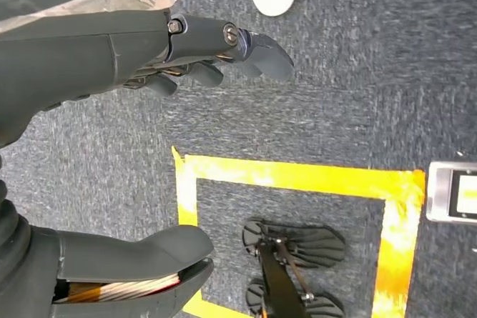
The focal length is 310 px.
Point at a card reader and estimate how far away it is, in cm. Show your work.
Pixel: (468, 186)
Endpoints: (467, 224), (470, 163)
Apparent size = √((470 - 467)² + (224 - 163)²) = 61 px
Physical size ≈ 11.6 cm
Distance from the camera = focal length × physical size / apparent size = 310 × 11.6 / 61 = 59.0 cm
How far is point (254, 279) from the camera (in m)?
0.80
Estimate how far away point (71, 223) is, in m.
1.11
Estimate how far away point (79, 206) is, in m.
1.06
